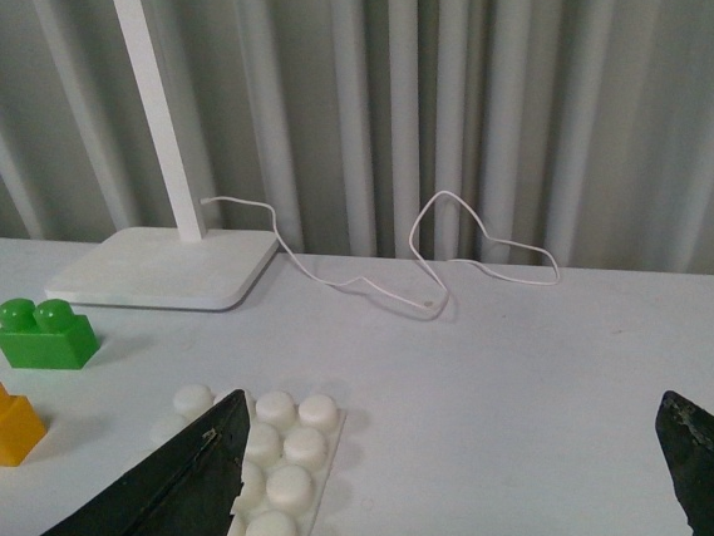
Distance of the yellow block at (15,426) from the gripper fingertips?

0.368 m

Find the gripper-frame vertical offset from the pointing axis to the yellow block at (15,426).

down 0.180 m

